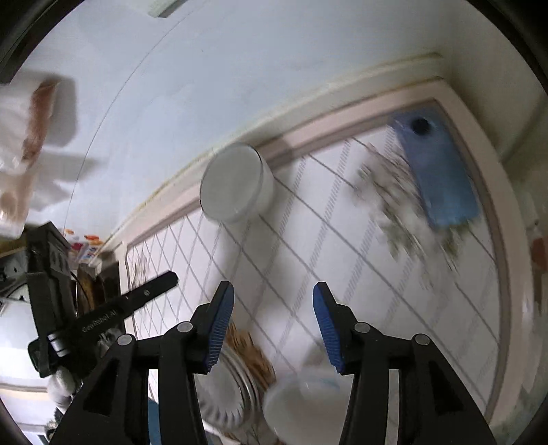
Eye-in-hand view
Operator: Kindly provide the distance between the blue phone at (x=438, y=170) and point (x=139, y=114). Answer in mm. No need to be exact. Just the number.
Robot: 386
Operator: From the viewpoint of this shot, is point (x=161, y=127) under 150 mm away?
Robot: no
